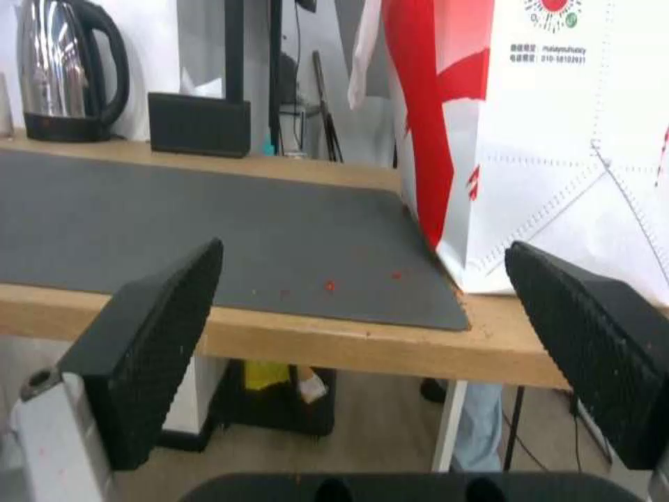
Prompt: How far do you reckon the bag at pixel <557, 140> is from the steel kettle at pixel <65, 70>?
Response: 0.893 meters.

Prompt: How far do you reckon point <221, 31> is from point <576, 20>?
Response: 0.937 meters.

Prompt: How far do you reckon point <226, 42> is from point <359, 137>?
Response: 2.064 meters.

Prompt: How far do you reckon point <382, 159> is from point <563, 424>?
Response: 1.978 meters.

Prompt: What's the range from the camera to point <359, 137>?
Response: 2.899 meters.

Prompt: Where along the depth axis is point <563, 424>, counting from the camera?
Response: 1.415 meters.

